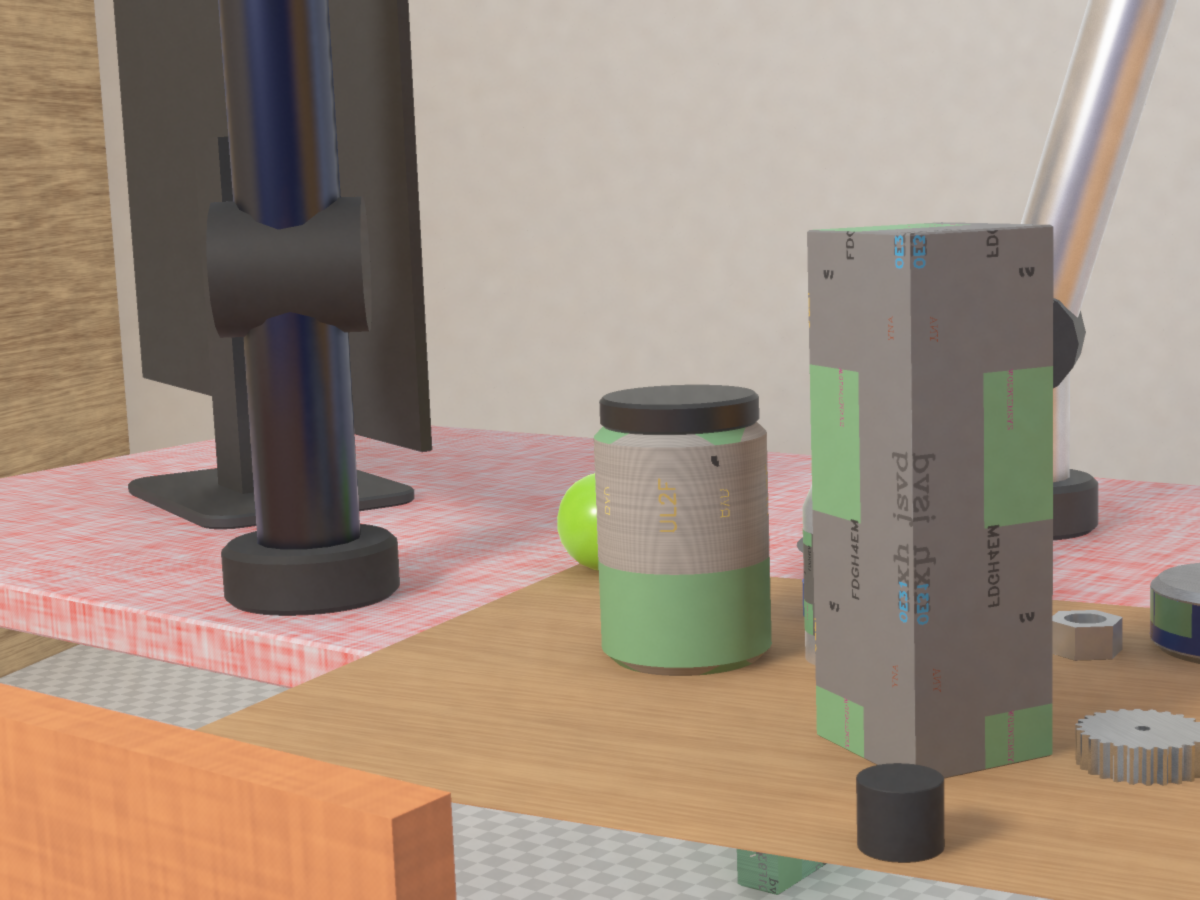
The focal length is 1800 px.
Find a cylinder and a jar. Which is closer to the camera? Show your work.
Cylinder: at (900, 812), depth: about 63.8 cm
Jar: at (683, 529), depth: about 86.6 cm
Depths: 63.8 < 86.6
Closer to the camera: cylinder
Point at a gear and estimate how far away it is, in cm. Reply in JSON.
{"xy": [1139, 746], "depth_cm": 71.0}
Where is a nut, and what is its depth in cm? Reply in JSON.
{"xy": [1087, 635], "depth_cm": 88.2}
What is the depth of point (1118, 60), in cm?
110.9
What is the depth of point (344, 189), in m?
1.218
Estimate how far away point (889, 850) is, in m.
0.642
